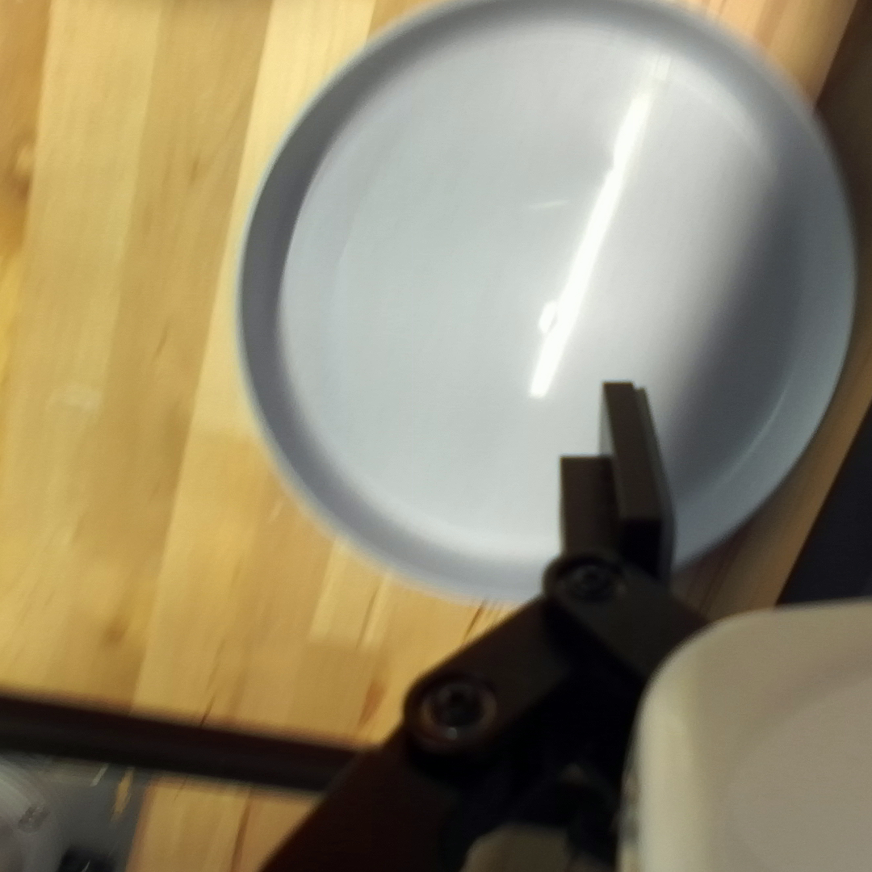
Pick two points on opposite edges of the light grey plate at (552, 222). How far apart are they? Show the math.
Real size: about 24.3 cm
Edges: (240, 299), (853, 299)
Size in the image = 853 - 240 = 613 px
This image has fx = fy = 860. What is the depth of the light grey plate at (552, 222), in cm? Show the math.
Distance from the camera = focal length * real size / size in the image = 860 * 24.3 / 613 = 34.1 cm
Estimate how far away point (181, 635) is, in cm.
39.2
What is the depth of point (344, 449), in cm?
36.5
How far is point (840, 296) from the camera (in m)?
0.352
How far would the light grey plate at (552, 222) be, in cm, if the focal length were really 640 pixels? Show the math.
Distance from the camera = focal length * real size / size in the image = 640 * 24.3 / 613 = 25.4 cm
